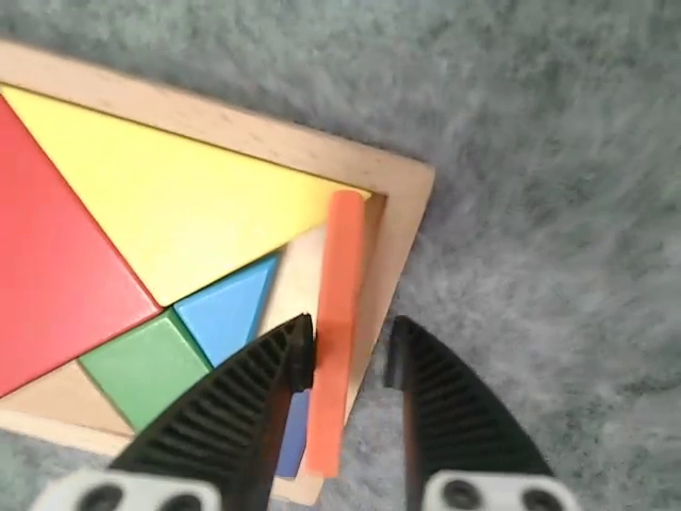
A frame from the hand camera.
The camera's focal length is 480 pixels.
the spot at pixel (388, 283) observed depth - 14.0 cm
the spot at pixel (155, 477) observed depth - 7.5 cm
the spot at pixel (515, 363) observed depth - 15.6 cm
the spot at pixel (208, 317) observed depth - 14.4 cm
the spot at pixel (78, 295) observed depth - 14.2 cm
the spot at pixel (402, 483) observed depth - 17.5 cm
